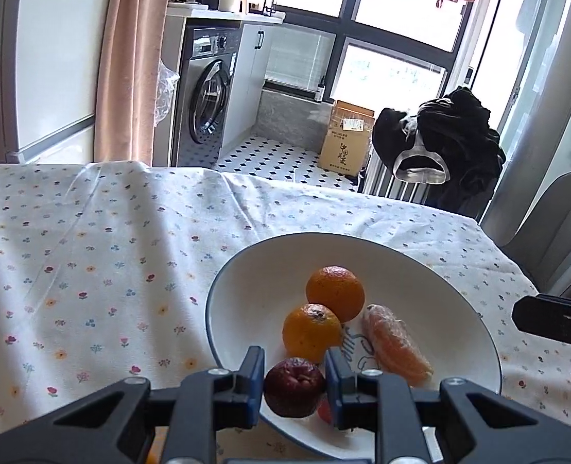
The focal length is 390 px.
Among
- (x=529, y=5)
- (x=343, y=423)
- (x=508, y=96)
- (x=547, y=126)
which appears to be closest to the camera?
(x=343, y=423)

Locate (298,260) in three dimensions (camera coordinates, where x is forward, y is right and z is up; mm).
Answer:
(304, 11, -22)

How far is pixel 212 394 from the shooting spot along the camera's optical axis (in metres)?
0.087

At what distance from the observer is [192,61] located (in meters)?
1.489

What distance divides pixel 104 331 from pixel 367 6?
2747 millimetres

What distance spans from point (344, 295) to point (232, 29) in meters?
1.878

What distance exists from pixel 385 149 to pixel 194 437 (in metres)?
1.215

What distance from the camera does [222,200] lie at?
0.415 metres

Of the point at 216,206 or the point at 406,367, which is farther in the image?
the point at 216,206

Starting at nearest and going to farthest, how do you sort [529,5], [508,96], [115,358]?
1. [115,358]
2. [508,96]
3. [529,5]

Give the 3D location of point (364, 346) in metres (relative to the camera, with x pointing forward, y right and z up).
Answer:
(0.268, 0.058, -0.084)

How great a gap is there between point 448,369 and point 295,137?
8.812ft

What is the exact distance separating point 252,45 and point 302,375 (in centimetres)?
235.3

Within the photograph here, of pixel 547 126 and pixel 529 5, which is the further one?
pixel 529 5

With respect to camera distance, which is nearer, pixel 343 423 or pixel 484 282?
pixel 343 423

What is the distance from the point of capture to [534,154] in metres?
1.082

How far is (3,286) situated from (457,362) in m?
0.345

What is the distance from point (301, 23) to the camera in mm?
2488

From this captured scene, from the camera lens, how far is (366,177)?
1348 mm

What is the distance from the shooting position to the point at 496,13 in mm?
1654

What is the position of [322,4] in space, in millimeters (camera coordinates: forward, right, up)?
(2416, 253, 1650)

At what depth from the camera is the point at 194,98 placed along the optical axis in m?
1.633

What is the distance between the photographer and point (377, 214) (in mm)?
471
